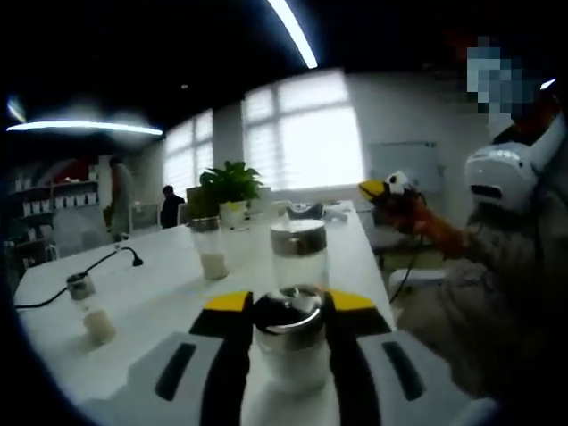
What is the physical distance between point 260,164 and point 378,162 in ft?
5.47

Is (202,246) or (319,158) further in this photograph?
(319,158)

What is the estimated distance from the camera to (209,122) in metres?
3.02

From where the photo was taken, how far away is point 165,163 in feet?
11.81

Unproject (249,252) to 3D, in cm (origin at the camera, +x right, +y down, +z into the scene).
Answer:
(-9.9, 11.2, 52.1)

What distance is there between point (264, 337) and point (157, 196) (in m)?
4.85

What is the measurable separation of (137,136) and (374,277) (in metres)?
5.33

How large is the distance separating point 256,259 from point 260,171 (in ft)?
7.93

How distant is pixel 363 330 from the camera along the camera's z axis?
6.6cm

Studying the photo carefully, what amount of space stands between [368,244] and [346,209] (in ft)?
2.61

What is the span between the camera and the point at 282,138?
2554mm

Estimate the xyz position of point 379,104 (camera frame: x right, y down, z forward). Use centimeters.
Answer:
(128.6, -148.3, 198.5)

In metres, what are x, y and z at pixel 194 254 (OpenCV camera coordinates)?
(-0.277, 0.130, 0.520)

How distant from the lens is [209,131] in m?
3.04

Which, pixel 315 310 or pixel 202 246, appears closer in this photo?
pixel 315 310

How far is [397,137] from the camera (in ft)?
6.50

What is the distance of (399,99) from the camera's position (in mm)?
1853

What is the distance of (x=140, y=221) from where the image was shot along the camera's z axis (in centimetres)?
173.4

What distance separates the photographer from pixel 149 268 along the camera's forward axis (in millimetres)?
393

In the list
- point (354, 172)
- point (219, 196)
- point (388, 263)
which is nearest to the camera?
point (219, 196)

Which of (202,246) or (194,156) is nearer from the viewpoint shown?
(202,246)

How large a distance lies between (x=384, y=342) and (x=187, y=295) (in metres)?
0.32

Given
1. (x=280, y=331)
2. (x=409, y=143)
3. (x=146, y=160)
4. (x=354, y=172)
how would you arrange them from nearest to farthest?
(x=280, y=331), (x=409, y=143), (x=354, y=172), (x=146, y=160)
